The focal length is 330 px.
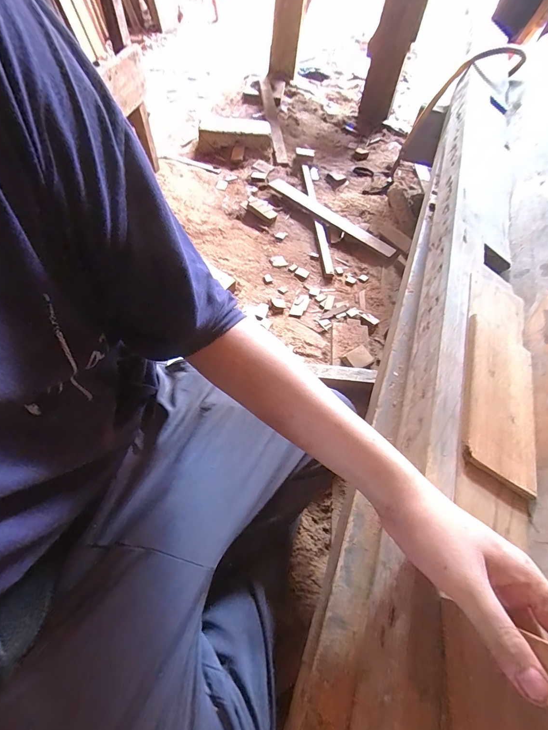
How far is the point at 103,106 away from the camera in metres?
0.213

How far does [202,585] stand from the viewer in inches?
15.37

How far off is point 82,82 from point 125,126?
0.032m

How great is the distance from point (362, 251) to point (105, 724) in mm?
1067

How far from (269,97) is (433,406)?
1878mm

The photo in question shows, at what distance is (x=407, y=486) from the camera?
0.875ft

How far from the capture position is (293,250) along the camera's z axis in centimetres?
101.3

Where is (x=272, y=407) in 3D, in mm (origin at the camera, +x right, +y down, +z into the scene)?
(-2, 42, 331)

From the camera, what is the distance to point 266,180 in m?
1.174

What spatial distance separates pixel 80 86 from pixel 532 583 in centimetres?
44.0

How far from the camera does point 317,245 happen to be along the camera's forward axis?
1.031 m

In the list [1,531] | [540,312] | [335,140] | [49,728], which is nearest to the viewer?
[1,531]

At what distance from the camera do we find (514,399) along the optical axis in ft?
1.371

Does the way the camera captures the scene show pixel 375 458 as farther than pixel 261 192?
No

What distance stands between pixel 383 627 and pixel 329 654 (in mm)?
59

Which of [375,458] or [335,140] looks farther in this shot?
[335,140]

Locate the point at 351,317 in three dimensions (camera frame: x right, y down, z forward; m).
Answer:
(0.204, -0.126, 0.872)

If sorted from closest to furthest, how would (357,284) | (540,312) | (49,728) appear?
(49,728)
(540,312)
(357,284)

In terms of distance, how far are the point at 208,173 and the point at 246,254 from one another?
48.4 cm

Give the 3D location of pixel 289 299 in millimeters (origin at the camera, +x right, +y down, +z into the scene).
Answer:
(41, -186, 920)

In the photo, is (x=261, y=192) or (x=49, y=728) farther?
(x=261, y=192)

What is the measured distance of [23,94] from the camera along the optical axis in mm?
169

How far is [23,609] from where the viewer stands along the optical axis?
0.297m
